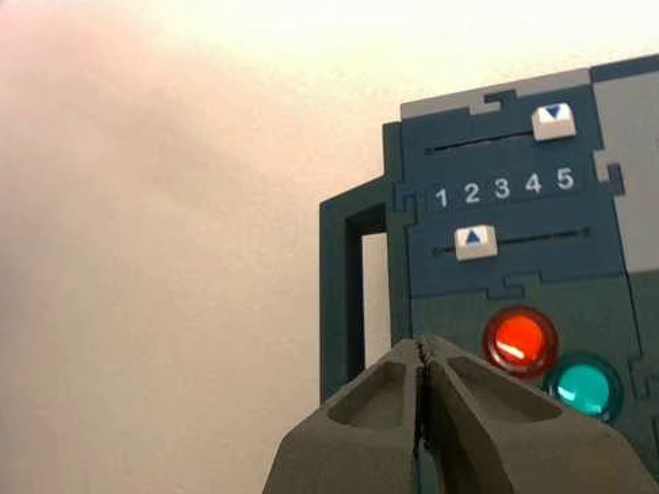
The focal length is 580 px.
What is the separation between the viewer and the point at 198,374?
402 millimetres

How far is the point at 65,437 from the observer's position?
0.426 m

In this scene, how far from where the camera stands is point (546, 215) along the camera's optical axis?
0.856 feet

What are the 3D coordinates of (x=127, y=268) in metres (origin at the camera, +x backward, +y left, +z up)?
(-0.455, 0.152, -0.017)

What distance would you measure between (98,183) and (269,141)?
157 millimetres

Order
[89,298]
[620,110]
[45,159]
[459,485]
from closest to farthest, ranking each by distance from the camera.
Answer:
1. [459,485]
2. [620,110]
3. [89,298]
4. [45,159]

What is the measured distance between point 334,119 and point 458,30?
11.2 centimetres

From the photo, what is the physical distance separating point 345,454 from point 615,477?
0.115 feet

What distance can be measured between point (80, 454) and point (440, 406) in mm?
377

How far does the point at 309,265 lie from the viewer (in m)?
0.397

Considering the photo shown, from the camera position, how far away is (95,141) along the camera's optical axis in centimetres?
51.5

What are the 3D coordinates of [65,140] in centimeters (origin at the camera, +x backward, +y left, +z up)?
(-53.0, 22.9, 9.4)

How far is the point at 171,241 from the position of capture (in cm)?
44.9

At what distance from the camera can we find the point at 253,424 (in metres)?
0.375

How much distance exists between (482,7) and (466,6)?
1.3cm

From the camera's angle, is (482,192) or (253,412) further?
(253,412)

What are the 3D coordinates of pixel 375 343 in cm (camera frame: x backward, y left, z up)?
(-32.4, -2.7, -5.4)

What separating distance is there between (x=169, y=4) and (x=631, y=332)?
48.3 cm

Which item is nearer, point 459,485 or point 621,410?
point 459,485

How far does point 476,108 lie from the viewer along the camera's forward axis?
0.292 metres

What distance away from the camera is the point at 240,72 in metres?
0.481

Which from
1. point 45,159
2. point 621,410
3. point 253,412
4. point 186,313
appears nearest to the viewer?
point 621,410

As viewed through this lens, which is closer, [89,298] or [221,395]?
[221,395]
